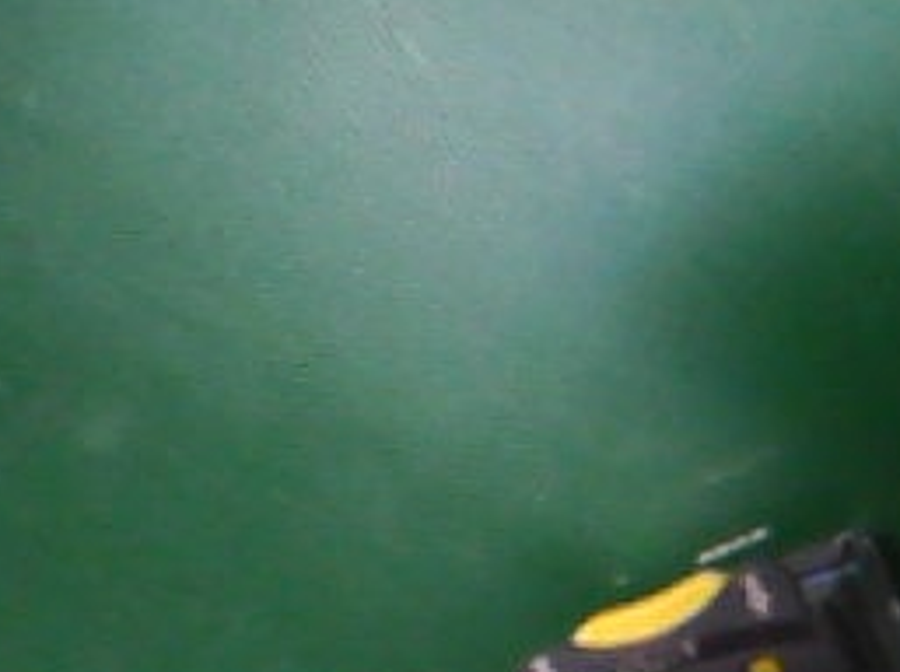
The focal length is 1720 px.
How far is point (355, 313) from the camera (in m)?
0.17
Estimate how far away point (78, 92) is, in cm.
17.3
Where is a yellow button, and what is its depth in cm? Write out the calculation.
Location: (667, 607)
Opposite edges: (580, 644), (723, 586)
Span in pixels = √((723 − 580)² + (644 − 586)²) = 154 px
Real span ≈ 1.2 cm
Depth = focal length × real span / span in pixels = 1720 × 1.2 / 154 = 13.4 cm
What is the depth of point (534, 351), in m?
0.17
